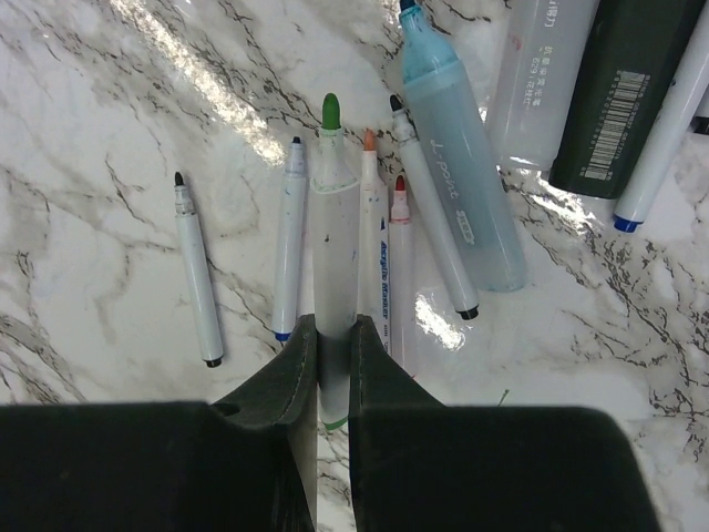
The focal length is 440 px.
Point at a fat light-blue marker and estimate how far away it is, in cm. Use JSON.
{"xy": [454, 166], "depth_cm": 14.3}
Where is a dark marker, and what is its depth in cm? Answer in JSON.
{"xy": [620, 100], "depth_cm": 13.1}
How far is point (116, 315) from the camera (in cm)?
20.8
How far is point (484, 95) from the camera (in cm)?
14.9
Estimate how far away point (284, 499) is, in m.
0.06
